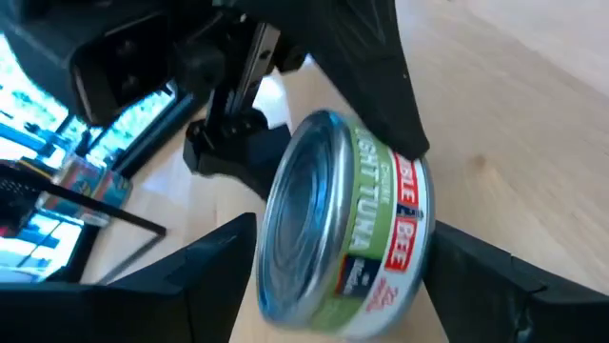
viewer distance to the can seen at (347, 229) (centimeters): 8.4
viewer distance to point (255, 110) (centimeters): 18.8
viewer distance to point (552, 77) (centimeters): 13.6
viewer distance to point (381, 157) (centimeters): 9.3
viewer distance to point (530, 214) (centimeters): 11.6
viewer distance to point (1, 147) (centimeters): 166.5
